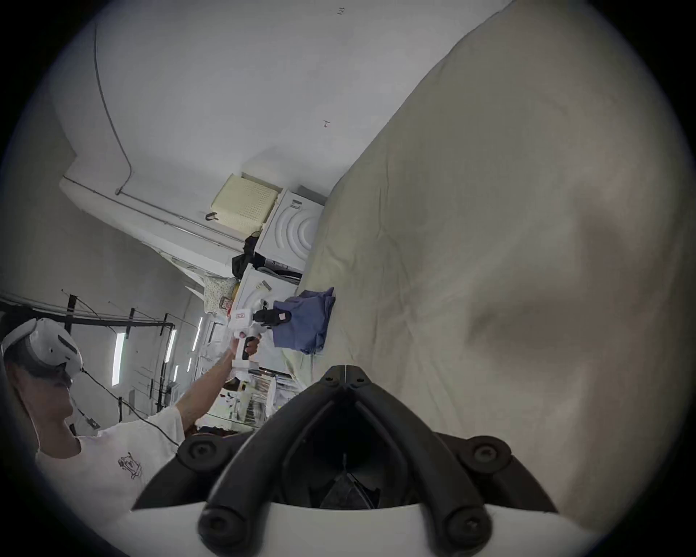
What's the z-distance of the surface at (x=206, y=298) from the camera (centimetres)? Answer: Roughly 122.4 cm.
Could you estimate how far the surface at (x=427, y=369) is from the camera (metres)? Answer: Approximately 0.184 m.
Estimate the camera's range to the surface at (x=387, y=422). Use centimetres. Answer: Approximately 6.0 cm.
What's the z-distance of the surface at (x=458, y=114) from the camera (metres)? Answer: About 0.256 m.
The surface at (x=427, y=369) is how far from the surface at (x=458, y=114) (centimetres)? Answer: Estimated: 40.8 cm.
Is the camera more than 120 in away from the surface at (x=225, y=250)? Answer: No
